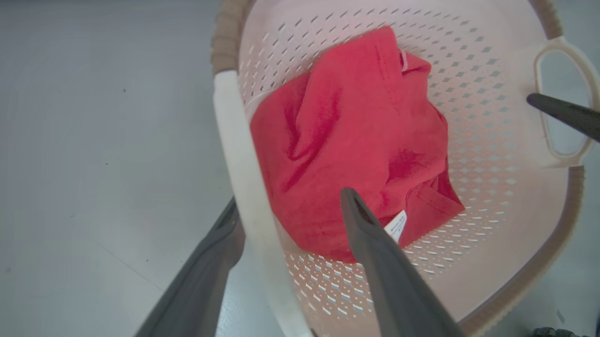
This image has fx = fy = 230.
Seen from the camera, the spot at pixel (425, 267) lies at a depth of 20 centimeters.
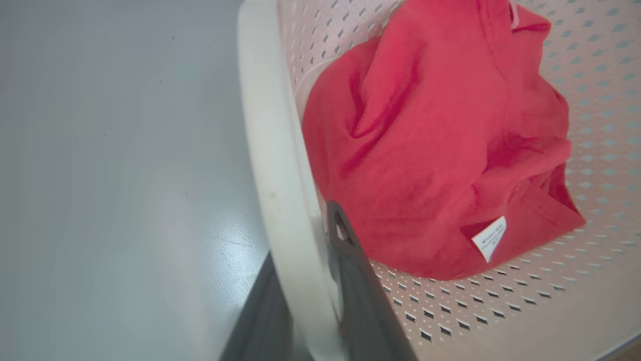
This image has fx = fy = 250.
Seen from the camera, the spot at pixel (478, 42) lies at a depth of 14 centimeters.
